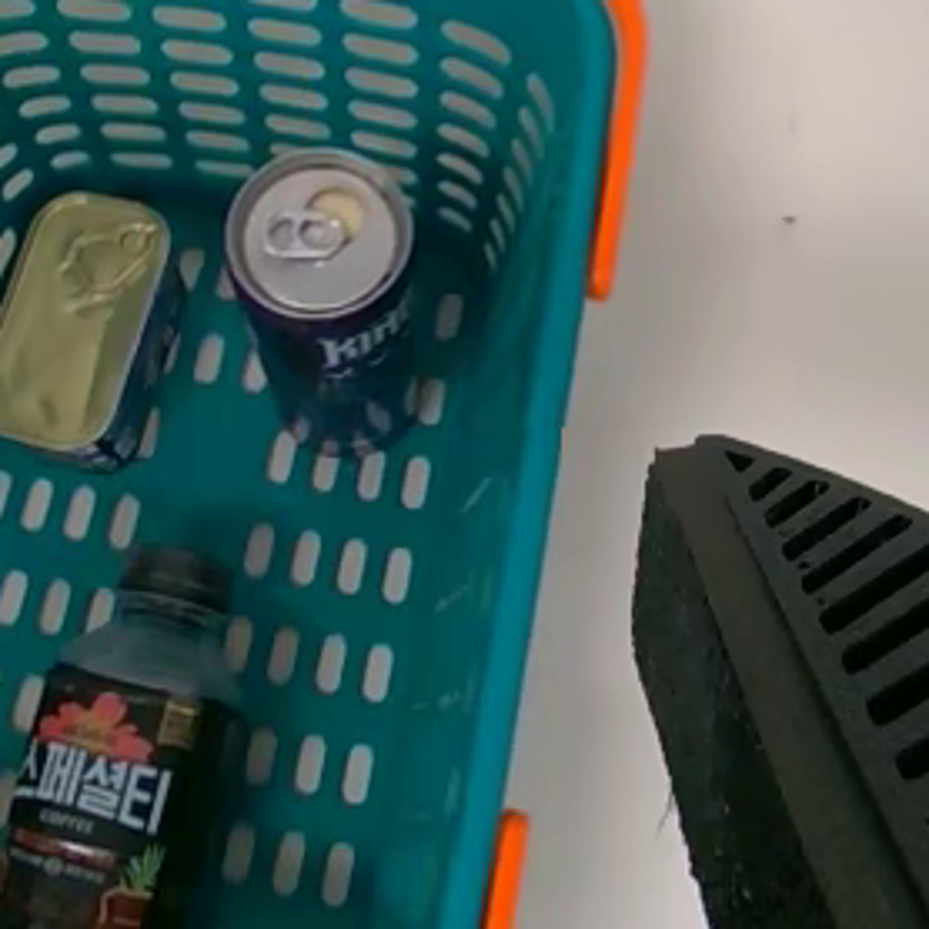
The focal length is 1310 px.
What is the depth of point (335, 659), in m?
0.495
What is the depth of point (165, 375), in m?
0.536
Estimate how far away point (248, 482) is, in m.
0.519
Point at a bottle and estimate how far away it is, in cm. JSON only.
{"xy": [98, 847], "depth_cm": 41.1}
